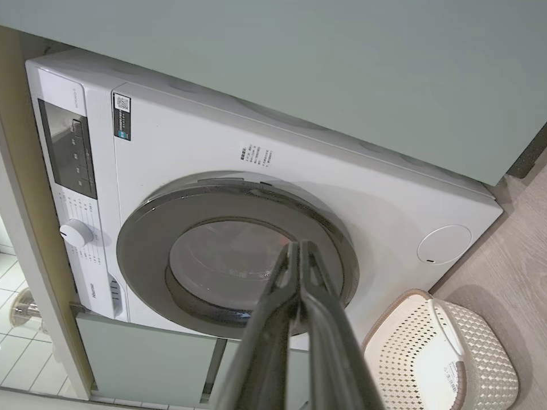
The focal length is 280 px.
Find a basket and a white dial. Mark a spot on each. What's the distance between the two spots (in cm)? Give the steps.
Basket: at (438, 363), depth ≈ 60.7 cm
White dial: at (76, 232), depth ≈ 52.4 cm
Difference in the image plane ≈ 79.5 cm
Depth difference = 60.7 − 52.4 = 8.3 cm
Straight-line distance = √(difference in the image plane² + depth difference²) = √(79.5² + 8.3²) = 79.9 cm
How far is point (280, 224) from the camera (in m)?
0.489
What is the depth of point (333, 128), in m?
0.420
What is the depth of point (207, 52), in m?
0.354
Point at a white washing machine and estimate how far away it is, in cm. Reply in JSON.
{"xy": [198, 180], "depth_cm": 45.6}
